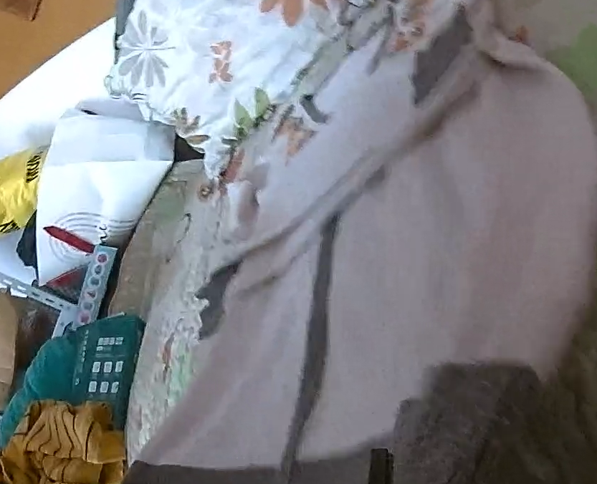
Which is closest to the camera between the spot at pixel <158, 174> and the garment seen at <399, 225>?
Of the spot at pixel <158, 174> and the garment seen at <399, 225>, the one in front from the camera's view is the garment seen at <399, 225>.
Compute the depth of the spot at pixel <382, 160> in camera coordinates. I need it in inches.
The spot at pixel <382, 160> sits 12.6 inches from the camera.
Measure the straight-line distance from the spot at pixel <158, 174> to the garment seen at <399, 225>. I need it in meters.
The Euclidean distance from the spot at pixel <158, 174> to the garment seen at <399, 225> measures 0.866 meters.
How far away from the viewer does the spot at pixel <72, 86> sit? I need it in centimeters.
In this image, the depth of the spot at pixel <72, 86> is roughly 103.6 centimeters.
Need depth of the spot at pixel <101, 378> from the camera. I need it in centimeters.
The spot at pixel <101, 378> sits 76.9 centimeters from the camera.
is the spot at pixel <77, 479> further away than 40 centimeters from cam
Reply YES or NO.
YES
